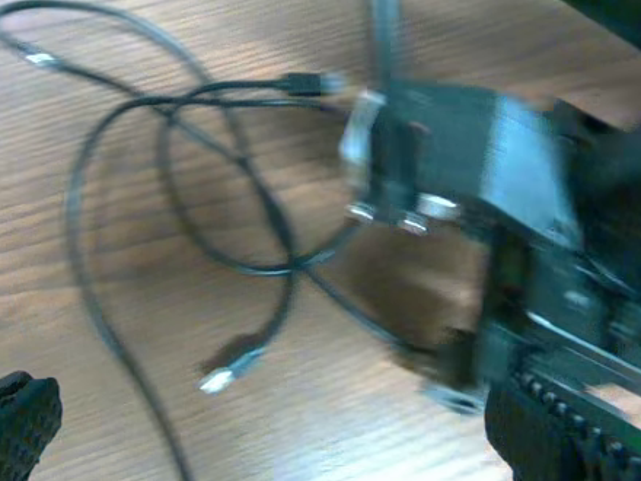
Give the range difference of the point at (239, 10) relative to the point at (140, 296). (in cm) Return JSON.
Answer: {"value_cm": 7.2}
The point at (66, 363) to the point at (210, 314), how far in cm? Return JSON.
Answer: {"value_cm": 8.2}
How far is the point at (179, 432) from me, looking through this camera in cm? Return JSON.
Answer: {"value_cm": 24.1}
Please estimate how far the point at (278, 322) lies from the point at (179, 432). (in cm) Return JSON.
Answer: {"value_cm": 7.7}
